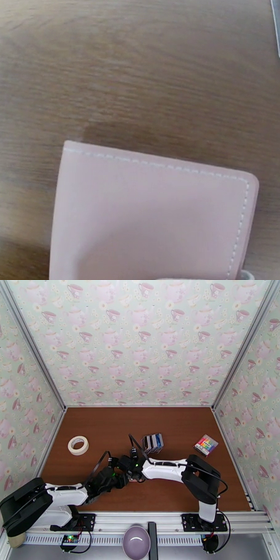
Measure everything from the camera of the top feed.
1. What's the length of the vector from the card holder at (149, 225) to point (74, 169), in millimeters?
~34 mm.
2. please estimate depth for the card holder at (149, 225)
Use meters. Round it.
~0.09 m.
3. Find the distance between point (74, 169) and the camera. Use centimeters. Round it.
~9 cm.
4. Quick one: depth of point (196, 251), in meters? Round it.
~0.09 m.
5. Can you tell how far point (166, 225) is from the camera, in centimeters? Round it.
~9 cm.
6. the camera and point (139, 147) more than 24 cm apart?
No.
